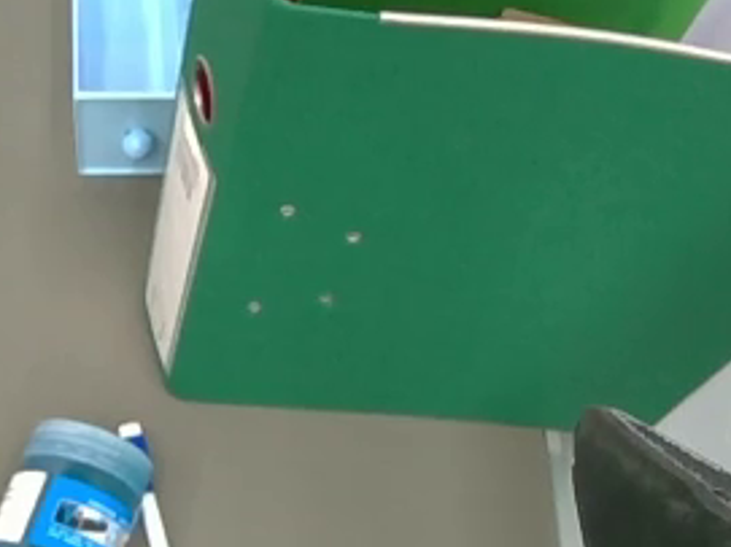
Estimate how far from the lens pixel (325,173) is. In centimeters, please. 41.1 centimeters.
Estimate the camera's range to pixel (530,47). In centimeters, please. 35.5 centimeters.
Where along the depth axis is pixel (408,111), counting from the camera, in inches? 15.0 inches.
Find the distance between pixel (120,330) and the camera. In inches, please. 23.9 inches.
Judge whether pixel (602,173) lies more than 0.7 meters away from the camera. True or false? False.
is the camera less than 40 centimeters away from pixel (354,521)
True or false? False.
